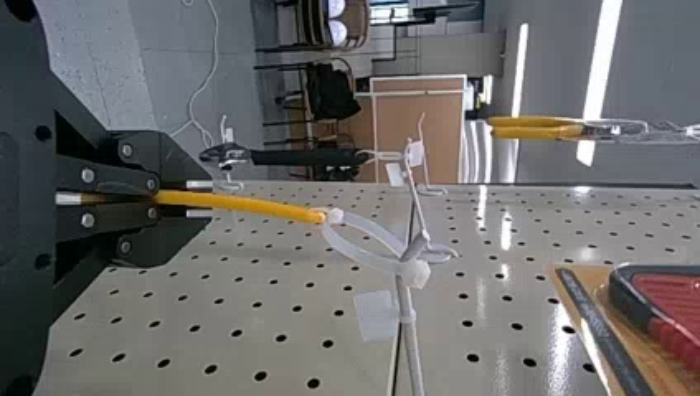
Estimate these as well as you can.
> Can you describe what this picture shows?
A sideways view of a black gripper holding a yellow-handled item with a pale loop near a hook on a pegboard, with other tools hanging nearby and chairs in the background.
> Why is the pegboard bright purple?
It isn't purple; it's a pale off-white.
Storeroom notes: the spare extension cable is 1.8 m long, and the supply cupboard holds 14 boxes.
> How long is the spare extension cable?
1.8 m
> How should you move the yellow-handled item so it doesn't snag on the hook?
Slide its loop slowly along the hook.
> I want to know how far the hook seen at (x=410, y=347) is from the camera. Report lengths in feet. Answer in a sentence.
The hook seen at (x=410, y=347) is at a depth of 0.4 feet.
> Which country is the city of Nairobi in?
Nairobi is in Kenya.
